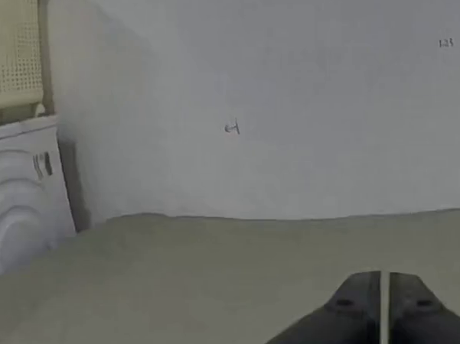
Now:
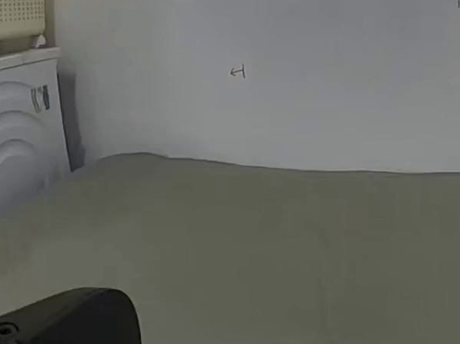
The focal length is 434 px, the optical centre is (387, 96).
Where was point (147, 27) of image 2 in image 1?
[141, 91]
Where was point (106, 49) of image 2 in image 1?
[103, 113]
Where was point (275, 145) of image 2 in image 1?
[274, 197]
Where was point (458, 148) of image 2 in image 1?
[453, 184]
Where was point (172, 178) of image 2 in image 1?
[175, 235]
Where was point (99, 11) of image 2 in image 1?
[94, 77]
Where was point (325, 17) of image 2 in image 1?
[312, 69]
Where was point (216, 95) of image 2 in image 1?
[213, 152]
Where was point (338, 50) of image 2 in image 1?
[327, 99]
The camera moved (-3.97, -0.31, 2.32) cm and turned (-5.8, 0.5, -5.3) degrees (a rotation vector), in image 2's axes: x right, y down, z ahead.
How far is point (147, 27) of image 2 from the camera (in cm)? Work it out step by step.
Same point in image 1: (141, 91)
Lens distortion: too large to triangulate
Estimated depth ~ 119.5 cm
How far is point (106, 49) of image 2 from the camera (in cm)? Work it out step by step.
Same point in image 1: (103, 113)
Lens distortion: too large to triangulate
Estimated depth ~ 121.1 cm
